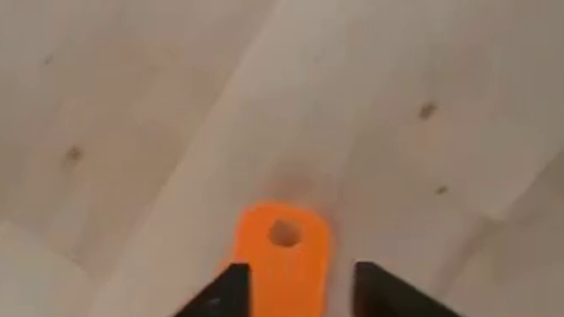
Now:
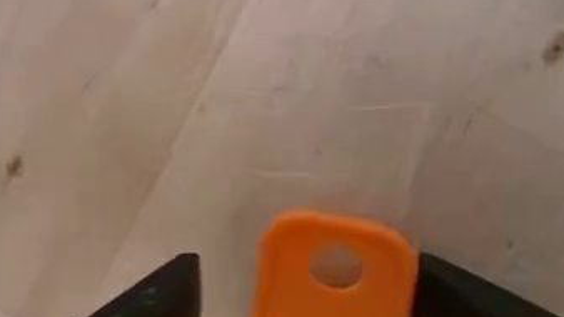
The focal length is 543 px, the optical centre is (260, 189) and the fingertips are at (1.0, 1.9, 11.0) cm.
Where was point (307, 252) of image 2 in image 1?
[267, 225]
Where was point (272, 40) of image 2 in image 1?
[257, 87]
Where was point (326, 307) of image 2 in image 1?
[277, 260]
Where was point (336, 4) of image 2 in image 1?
[298, 70]
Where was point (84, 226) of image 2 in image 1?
[121, 197]
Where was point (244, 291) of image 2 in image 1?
[226, 246]
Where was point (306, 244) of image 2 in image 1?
[267, 221]
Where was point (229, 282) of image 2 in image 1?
[216, 238]
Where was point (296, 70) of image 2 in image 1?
[270, 108]
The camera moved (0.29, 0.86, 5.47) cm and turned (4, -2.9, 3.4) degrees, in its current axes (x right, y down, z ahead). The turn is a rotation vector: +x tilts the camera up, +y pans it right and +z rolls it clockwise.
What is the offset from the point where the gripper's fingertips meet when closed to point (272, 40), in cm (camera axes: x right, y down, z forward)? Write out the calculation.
Match in image 1: (257, 87)
Lens distortion: small
With the camera's turn undone = (257, 87) rotated by (-4, 2.9, -3.4) degrees = (280, 125)
Parallax in y = 125 - 40 = 85 px
Pixels from centre = 125 - 189 = -64 px
Depth = (focal length * move down - pixels from centre * move ahead) / parallax = (543 * 0.86 - (-64) * 5.47) / 85 = (466.98 - (-350.08)) / 85 = 817.06 / 85 = 9.6 cm
Right of the camera = (x - centre x) * depth / focal length = (272 - 260) * 9.6 / 543 = 0.2 cm
Down from the camera = (y - centre y) * depth / focal length = (40 - 189) * 9.6 / 543 = -2.6 cm
Offset = (right, down, depth) - fingertips = (0.2, -2.6, 9.6) - (1.0, 1.9, 11.0) = (-0.8, -4.5, -1.4) cm
Between the fingers? no
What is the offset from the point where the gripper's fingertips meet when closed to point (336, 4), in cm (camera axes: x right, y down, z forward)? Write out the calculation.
Match in image 1: (298, 70)
Lens distortion: small
With the camera's turn undone = (298, 70) rotated by (-4, 2.9, -3.4) degrees = (319, 106)
Parallax in y = 106 - 4 = 102 px
Pixels from centre = 106 - 189 = -83 px
Depth = (focal length * move down - pixels from centre * move ahead) / parallax = (543 * 0.86 - (-83) * 5.47) / 102 = (466.98 - (-454.01)) / 102 = 920.99 / 102 = 9.0 cm
Right of the camera = (x - centre x) * depth / focal length = (336 - 260) * 9.0 / 543 = 1.3 cm
Down from the camera = (y - centre y) * depth / focal length = (4 - 189) * 9.0 / 543 = -3.1 cm
Offset = (right, down, depth) - fingertips = (1.3, -3.1, 9.0) - (1.0, 1.9, 11.0) = (0.3, -5.0, -2.0) cm
Between the fingers? no
